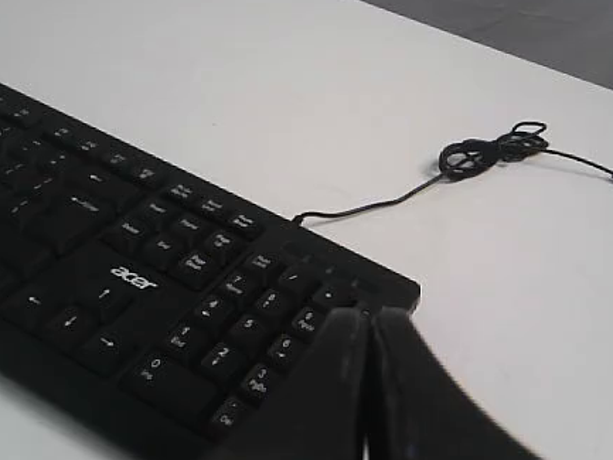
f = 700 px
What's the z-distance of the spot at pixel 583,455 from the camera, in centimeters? 31.4 cm.
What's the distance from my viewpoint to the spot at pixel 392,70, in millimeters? 582 mm.
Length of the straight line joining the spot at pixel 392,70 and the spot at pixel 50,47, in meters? 0.265 m.
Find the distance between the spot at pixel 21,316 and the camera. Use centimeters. 29.7 cm.
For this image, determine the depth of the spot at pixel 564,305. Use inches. 15.3 in.
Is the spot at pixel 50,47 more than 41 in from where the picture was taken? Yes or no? No.
